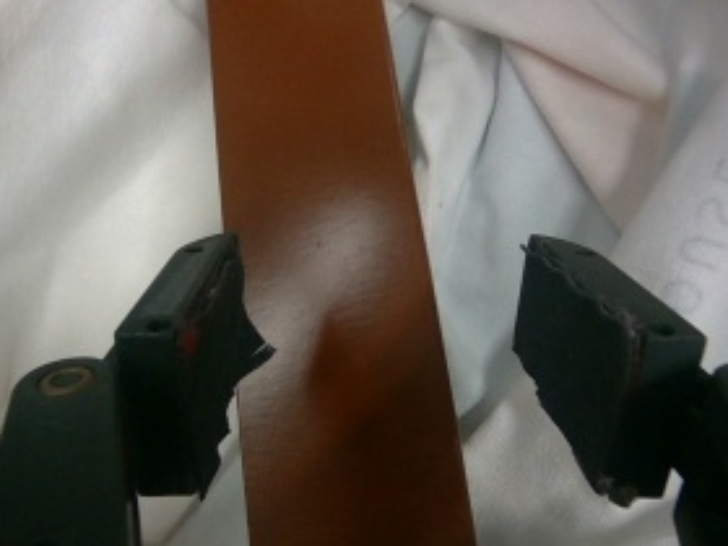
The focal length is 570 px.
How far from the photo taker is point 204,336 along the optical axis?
0.080m

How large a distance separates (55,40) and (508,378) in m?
0.179

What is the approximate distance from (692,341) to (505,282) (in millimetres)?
120

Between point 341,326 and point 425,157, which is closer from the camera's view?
point 341,326

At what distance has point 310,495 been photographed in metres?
0.124

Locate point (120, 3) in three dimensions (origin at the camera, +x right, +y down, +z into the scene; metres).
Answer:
(-0.081, -0.090, 0.181)

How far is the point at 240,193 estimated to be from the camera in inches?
5.52

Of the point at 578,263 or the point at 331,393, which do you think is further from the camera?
the point at 331,393

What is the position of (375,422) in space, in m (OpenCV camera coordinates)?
(0.002, 0.033, 0.126)

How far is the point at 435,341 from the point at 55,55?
150mm

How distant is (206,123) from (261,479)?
0.137 meters

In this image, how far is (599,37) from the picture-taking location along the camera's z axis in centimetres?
18.4

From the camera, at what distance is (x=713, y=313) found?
0.462 ft

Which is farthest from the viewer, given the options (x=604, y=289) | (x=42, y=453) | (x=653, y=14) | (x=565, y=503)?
(x=653, y=14)

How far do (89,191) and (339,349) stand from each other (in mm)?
121

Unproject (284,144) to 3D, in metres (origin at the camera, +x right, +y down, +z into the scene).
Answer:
(-0.020, -0.033, 0.142)

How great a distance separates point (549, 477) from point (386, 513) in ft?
0.198

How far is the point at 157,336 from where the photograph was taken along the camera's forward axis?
70mm

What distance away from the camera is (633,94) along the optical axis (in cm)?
18.4

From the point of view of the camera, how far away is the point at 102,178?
19.5 cm

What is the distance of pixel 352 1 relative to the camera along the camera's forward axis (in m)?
0.149

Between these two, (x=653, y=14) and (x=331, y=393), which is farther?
(x=653, y=14)

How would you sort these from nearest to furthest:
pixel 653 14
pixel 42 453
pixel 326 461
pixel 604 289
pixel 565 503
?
1. pixel 42 453
2. pixel 604 289
3. pixel 326 461
4. pixel 565 503
5. pixel 653 14
